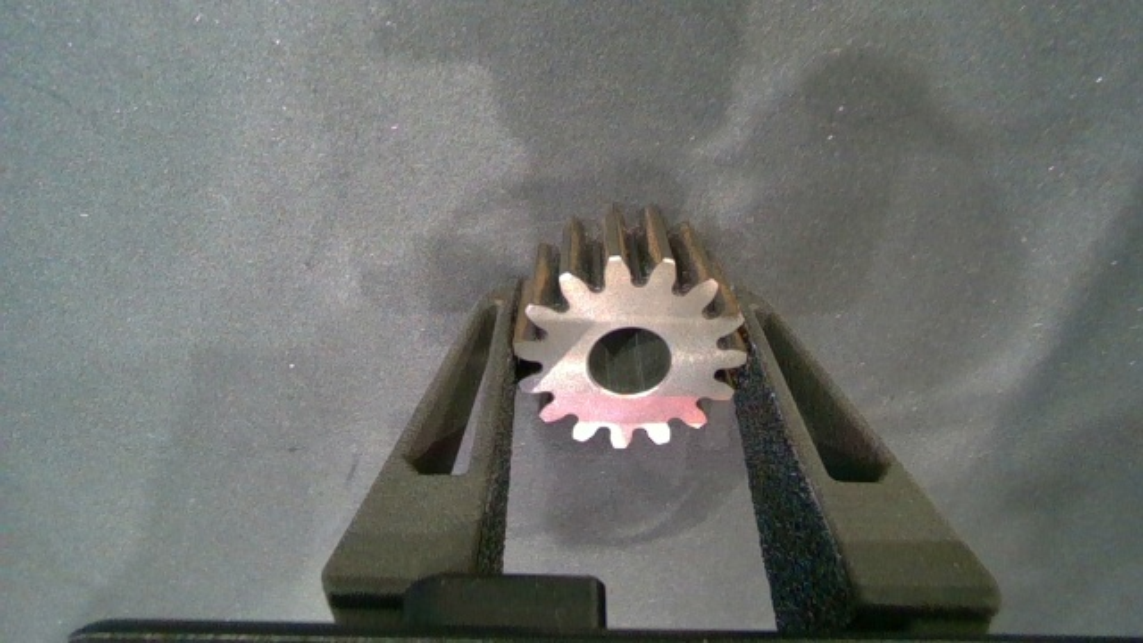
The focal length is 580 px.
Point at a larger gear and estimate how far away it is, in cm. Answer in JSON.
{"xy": [629, 320], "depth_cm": 10.5}
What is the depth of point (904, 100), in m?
0.106
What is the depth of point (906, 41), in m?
0.101
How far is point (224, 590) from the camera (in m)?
0.181
